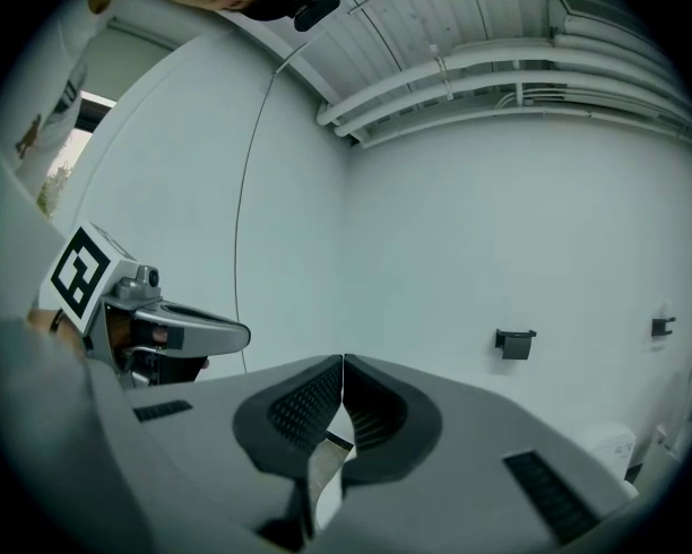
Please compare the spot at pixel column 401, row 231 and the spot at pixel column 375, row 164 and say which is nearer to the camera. Looks like the spot at pixel column 401, row 231.
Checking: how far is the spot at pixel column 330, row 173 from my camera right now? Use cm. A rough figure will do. It's about 120 cm away.
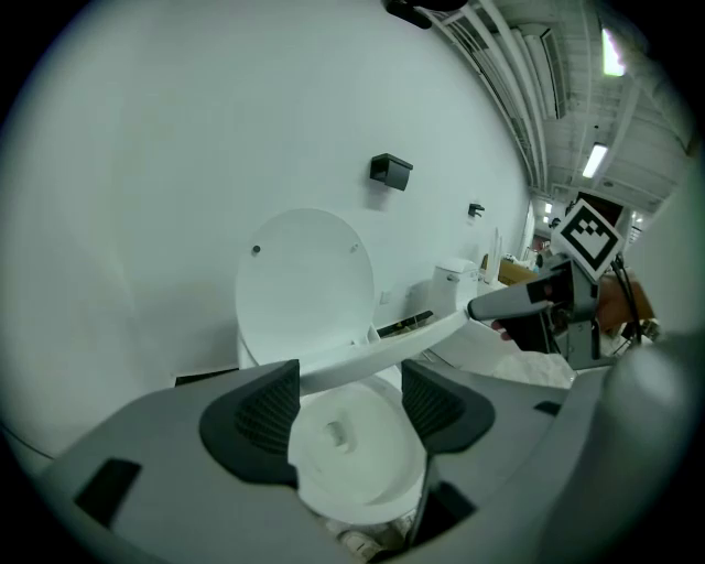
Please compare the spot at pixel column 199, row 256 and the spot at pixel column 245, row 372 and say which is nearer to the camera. Looks like the spot at pixel column 245, row 372.
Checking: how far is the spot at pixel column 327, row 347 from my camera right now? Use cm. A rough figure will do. It's about 45 cm away.
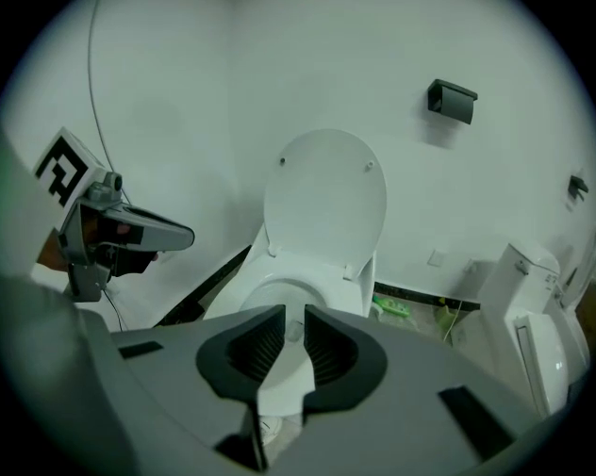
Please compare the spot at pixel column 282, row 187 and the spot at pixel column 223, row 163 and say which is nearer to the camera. Looks like the spot at pixel column 282, row 187.
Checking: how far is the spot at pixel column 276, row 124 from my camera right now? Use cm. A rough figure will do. It's about 60 cm away.
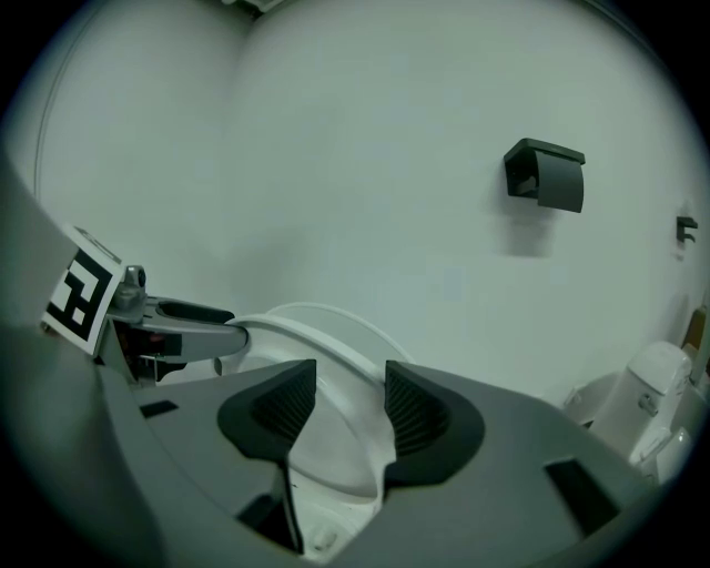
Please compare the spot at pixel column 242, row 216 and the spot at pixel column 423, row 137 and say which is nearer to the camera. Looks like the spot at pixel column 423, row 137.
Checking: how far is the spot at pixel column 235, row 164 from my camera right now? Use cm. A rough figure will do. It's about 53 cm away.
